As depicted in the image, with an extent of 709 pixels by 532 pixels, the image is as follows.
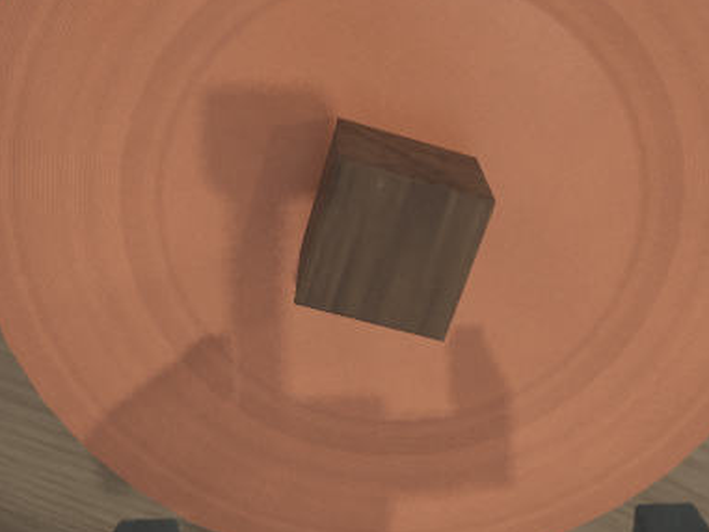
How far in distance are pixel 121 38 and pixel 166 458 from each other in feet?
0.418

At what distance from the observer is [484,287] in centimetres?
27.3

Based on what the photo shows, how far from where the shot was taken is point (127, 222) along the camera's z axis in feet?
0.851

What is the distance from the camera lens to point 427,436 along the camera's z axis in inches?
11.46

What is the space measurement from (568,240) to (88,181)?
0.453ft

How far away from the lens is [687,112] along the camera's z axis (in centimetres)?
24.6

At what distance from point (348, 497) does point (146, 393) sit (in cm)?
7.3

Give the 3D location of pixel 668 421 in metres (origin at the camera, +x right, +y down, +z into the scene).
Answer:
(0.099, 0.049, 0.280)

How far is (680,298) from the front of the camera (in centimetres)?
26.8

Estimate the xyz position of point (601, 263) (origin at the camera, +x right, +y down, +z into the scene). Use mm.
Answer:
(75, -1, 270)

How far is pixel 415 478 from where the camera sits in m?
0.293

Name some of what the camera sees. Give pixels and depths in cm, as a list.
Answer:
- plate (443, 36): 24.3 cm
- cube (393, 231): 22.2 cm

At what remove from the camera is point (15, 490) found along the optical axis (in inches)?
12.01

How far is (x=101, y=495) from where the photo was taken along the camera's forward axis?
30.6cm

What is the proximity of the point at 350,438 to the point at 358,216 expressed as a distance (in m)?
0.097
